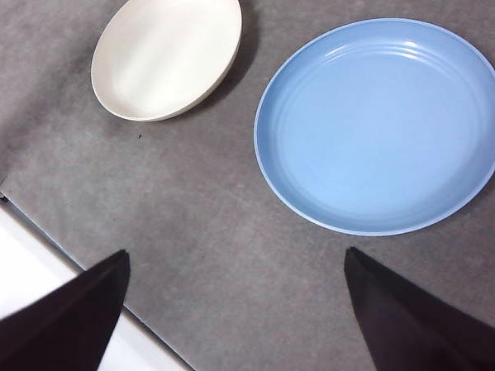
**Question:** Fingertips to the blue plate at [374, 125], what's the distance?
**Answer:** It's 0.251 metres.

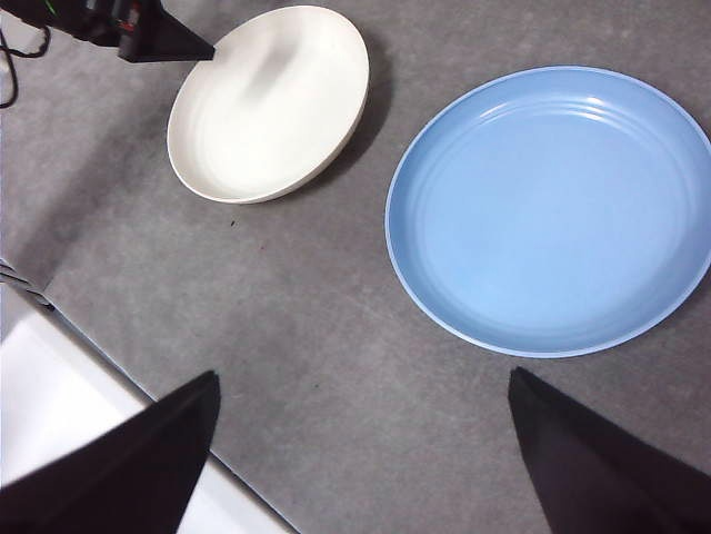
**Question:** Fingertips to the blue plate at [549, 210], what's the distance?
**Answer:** It's 0.251 metres.

